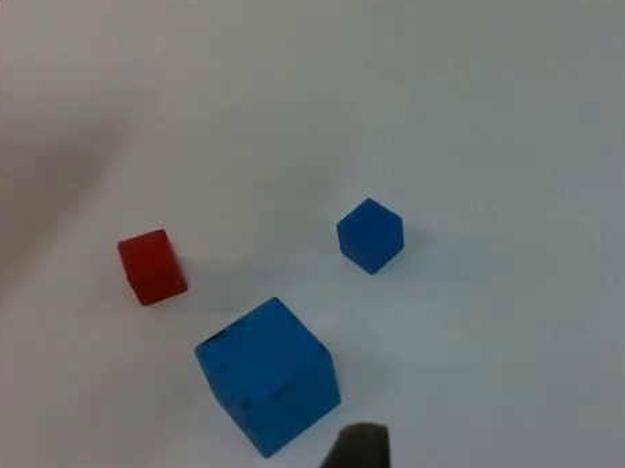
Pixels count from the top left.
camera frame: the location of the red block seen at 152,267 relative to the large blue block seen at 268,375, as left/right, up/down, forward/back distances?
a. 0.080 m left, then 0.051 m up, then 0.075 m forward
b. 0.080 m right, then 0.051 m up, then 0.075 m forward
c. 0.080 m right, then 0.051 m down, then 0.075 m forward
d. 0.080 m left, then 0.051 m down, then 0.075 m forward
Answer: a.
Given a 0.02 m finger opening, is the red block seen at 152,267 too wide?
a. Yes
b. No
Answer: a.
